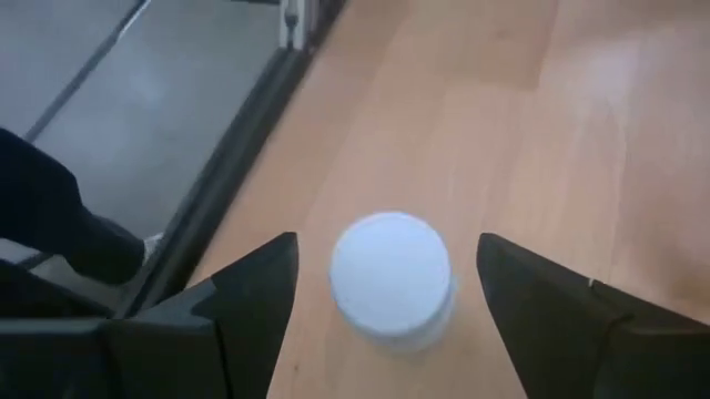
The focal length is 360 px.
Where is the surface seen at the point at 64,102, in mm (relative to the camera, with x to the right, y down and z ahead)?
(-1212, -396, 1486)

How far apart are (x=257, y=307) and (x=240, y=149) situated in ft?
0.501

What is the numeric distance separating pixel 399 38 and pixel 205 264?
173 millimetres

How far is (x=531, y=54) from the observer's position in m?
0.194

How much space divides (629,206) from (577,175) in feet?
0.078

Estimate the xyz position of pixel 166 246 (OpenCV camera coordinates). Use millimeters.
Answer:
(-100, 27, 190)

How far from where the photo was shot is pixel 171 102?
1.352 metres

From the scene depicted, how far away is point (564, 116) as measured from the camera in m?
0.175

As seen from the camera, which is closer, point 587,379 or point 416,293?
point 587,379

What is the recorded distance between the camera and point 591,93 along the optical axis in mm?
177

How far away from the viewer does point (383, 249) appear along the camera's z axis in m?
0.092

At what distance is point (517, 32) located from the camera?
20.2cm

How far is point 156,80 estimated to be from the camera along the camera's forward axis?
1.421 meters

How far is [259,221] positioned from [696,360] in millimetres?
171

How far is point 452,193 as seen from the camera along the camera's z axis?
171 mm

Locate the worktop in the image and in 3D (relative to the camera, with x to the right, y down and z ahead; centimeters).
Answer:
(533, 132), at (8.8, -3.2, 17.5)

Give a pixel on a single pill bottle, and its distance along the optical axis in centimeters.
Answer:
(391, 275), 9.0 centimeters

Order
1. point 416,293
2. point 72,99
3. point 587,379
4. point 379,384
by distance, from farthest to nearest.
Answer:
point 72,99, point 379,384, point 416,293, point 587,379

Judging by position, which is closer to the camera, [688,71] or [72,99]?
[688,71]
